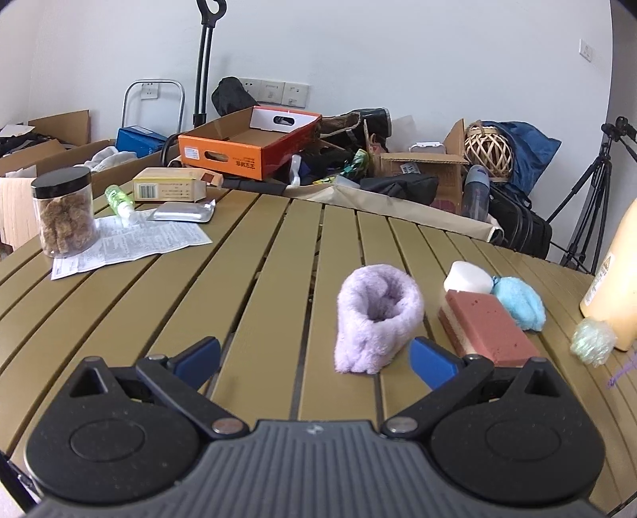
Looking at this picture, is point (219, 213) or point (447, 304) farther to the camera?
point (219, 213)

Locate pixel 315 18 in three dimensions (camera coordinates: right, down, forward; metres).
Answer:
(-0.005, -0.879, 0.785)

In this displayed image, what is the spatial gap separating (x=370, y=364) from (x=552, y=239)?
141.3 cm

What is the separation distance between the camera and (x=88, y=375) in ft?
0.231

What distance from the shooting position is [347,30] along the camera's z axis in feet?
2.637

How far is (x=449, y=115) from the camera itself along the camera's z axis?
92.3 centimetres

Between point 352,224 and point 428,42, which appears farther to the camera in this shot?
point 428,42

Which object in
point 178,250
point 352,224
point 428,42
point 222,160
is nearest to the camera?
point 178,250

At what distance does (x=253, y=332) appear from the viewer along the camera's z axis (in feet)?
0.791

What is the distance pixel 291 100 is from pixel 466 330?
98.9 cm

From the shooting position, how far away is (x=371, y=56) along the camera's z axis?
848 millimetres

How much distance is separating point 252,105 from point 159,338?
0.894 meters

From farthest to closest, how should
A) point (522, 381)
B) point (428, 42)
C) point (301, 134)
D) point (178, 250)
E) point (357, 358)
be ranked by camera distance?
point (428, 42)
point (301, 134)
point (178, 250)
point (357, 358)
point (522, 381)

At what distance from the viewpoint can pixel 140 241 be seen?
12.89 inches

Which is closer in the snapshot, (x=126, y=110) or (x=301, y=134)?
(x=301, y=134)

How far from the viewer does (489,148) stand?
0.829m

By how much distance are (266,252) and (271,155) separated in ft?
0.989

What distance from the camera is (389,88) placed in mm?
901

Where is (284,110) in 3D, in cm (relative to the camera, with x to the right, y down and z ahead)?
(-9.7, -46.4, 80.2)

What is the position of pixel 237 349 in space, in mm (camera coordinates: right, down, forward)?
(-62, 65, 222)

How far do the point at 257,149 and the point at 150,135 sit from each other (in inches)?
26.94

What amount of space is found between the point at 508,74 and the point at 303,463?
1328mm

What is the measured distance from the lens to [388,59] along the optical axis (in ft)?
2.784
